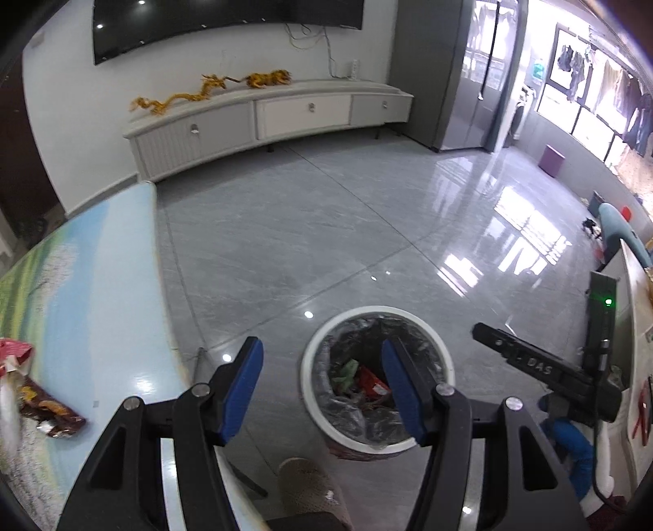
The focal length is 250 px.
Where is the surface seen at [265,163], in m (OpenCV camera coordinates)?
(-0.316, -0.608, 1.244)

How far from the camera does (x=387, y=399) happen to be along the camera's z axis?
0.431 metres

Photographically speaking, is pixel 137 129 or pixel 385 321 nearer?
pixel 385 321

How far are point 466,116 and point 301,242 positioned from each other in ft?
5.491

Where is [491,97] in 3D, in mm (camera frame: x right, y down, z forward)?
(1416, -1504, 1341)

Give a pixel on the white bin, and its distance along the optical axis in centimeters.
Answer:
(309, 392), 33.3 centimeters

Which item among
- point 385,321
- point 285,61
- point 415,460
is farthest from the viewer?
point 285,61

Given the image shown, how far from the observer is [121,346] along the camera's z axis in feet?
0.510

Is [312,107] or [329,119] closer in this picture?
[312,107]

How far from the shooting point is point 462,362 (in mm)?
636

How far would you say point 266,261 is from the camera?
825mm

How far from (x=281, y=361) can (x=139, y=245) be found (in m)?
0.483

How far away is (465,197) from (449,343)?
95.0 centimetres

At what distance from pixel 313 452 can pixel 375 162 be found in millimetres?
1414

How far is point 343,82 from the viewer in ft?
4.096

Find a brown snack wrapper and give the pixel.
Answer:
[49, 411]

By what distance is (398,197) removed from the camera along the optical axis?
1.123 m

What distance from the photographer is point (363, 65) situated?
4.357 ft

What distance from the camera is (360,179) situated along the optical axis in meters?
1.193

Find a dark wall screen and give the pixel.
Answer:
(223, 21)
